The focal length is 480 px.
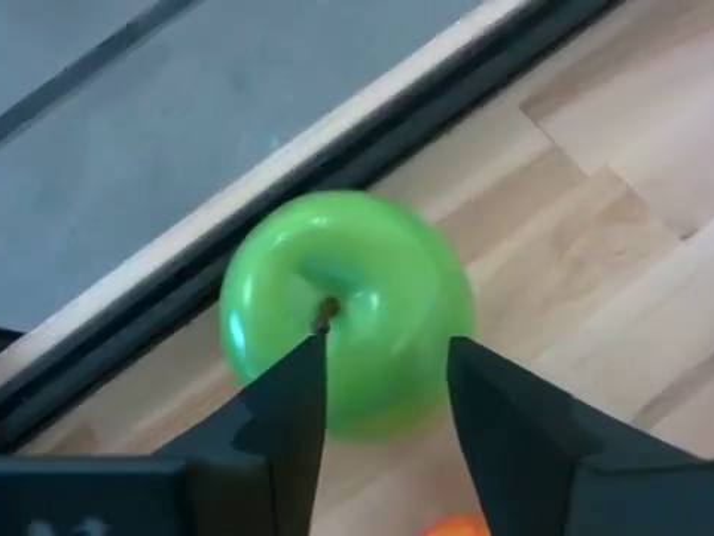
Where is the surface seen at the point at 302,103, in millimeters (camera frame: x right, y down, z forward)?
(-134, -404, 1183)

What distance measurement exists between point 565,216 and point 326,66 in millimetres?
1124

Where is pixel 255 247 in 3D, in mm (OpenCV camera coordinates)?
(-30, -6, 141)

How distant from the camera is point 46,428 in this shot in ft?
0.65

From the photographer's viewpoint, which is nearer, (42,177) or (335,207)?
(335,207)

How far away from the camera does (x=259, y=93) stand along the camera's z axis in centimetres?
120.8

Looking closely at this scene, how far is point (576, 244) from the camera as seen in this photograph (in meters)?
0.19

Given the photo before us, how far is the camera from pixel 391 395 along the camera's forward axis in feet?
0.43

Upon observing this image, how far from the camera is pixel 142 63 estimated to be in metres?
1.28

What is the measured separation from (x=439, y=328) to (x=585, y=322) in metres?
0.08

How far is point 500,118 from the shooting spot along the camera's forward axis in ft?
0.68

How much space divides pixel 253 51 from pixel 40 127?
2.021ft

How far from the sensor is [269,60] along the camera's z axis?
4.022 ft

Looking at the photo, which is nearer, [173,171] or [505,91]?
[505,91]

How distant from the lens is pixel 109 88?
127.4 cm

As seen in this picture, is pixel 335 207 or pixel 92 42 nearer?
pixel 335 207

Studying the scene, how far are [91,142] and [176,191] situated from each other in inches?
11.66

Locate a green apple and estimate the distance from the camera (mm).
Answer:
(348, 304), 137 mm
